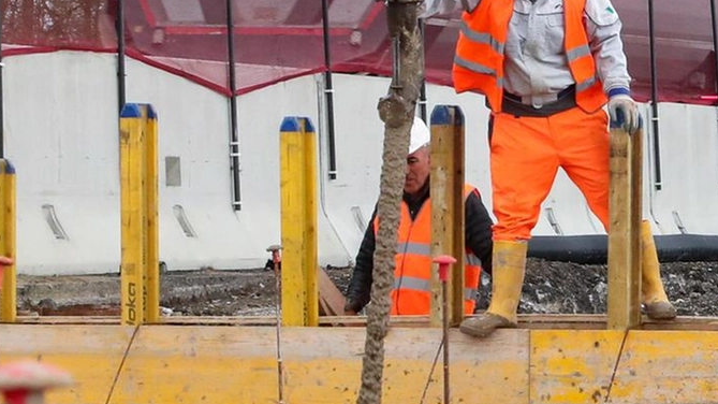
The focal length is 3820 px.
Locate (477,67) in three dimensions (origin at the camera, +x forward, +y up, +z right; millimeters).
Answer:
(17656, 623, 546)

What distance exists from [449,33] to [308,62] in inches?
131

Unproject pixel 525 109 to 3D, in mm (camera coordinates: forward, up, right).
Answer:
(17727, 431, 772)

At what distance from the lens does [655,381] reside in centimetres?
1649

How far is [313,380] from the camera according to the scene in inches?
659

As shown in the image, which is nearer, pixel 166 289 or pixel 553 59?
pixel 553 59

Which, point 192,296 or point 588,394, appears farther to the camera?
point 192,296

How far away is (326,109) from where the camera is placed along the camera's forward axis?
101 ft

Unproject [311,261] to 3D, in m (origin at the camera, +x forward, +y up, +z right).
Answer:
(17.24, -0.27, -0.21)

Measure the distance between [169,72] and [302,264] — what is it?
11.6 meters

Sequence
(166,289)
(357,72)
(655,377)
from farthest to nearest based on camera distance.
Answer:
(357,72) → (166,289) → (655,377)

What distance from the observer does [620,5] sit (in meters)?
36.5

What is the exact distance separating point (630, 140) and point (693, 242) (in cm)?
1955

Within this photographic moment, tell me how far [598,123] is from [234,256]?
10.7 m

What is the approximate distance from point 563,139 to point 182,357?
2.11m

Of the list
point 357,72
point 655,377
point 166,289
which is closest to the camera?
point 655,377

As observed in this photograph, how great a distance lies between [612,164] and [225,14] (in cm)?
1300

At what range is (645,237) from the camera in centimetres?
1771

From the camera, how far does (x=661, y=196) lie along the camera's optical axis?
3707 cm

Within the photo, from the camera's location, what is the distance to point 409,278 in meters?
19.0

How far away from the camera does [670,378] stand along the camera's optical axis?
16.5 metres

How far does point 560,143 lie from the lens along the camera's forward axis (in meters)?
17.6

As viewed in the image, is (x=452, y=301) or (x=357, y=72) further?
(x=357, y=72)
